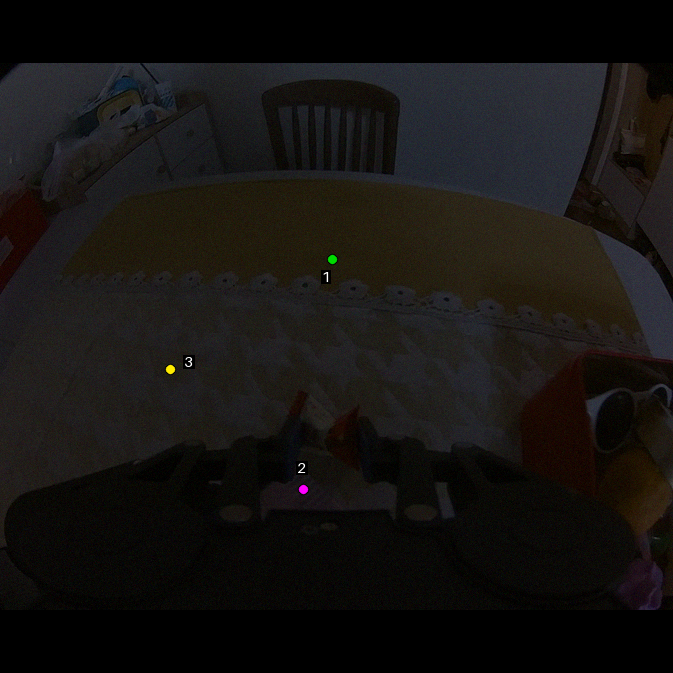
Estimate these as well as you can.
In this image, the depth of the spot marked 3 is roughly 203 mm.
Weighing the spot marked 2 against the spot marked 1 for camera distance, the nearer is the spot marked 2.
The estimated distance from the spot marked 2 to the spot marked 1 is 174 mm.
